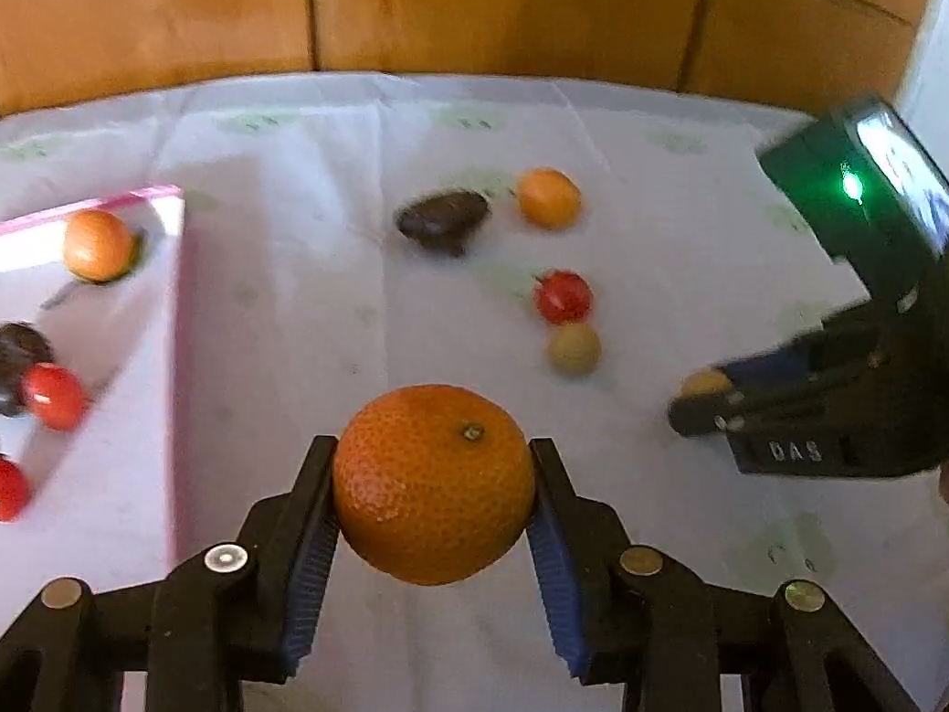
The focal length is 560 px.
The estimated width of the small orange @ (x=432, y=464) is 3.6 cm.
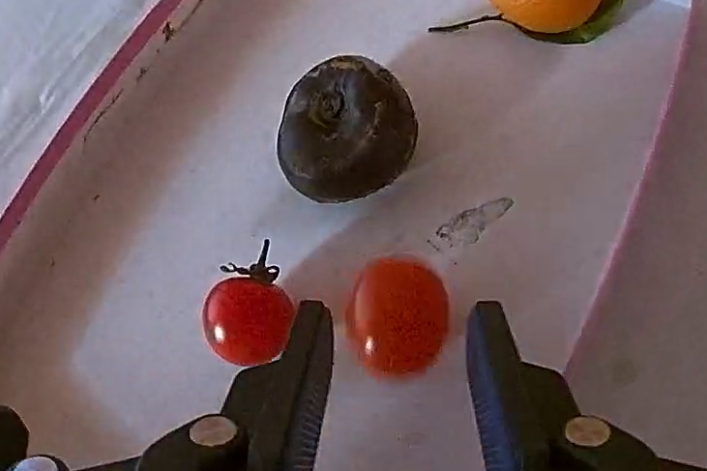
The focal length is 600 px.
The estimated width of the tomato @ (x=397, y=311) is 2.6 cm.
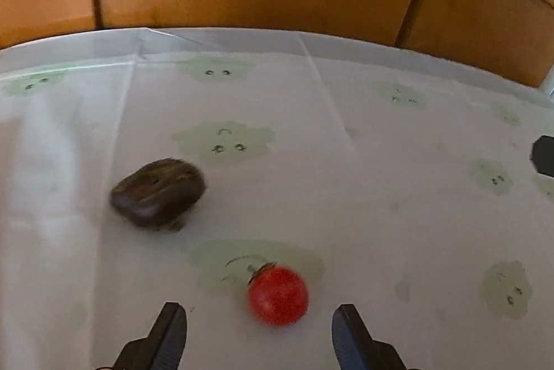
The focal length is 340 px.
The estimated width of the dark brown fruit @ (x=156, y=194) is 4.4 cm.
